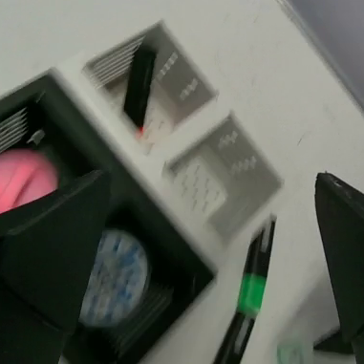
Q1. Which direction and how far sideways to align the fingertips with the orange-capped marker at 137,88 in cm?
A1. 7.4cm to the left

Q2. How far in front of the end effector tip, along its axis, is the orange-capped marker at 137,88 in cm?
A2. ~16.9cm

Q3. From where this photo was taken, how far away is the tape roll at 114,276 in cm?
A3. ~27.0cm

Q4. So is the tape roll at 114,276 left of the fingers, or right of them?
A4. Left

